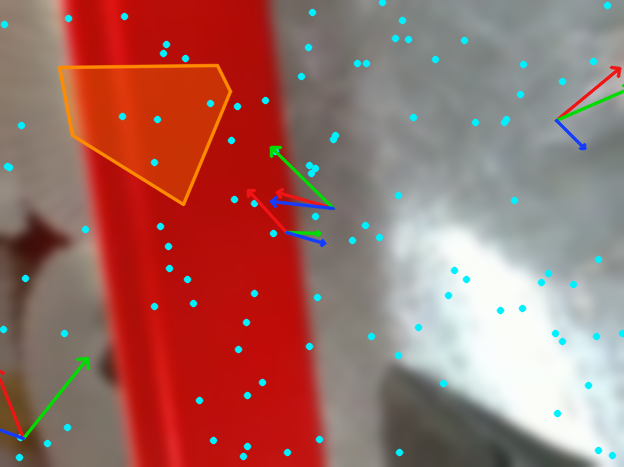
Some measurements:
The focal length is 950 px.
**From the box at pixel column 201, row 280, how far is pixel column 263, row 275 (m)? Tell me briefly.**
0.024 metres or so.

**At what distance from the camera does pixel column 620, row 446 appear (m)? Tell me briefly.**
Around 0.201 metres.

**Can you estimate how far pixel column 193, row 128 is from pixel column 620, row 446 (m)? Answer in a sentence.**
I'd say 0.107 metres.

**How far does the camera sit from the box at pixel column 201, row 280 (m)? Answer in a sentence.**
The box at pixel column 201, row 280 sits about 0.195 metres away.

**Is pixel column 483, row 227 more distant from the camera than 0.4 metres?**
No.

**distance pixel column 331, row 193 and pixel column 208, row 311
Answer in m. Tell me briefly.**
0.046 metres

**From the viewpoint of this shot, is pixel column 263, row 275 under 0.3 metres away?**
Yes.

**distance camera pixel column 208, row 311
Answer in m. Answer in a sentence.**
Its depth is about 0.197 metres.

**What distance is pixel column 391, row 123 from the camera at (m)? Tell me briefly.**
Depth: 0.215 metres.

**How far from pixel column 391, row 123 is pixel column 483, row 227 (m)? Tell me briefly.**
Around 0.030 metres.

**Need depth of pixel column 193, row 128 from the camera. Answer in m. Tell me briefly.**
0.196 metres or so.

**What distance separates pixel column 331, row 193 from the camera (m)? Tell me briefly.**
0.225 metres from the camera.

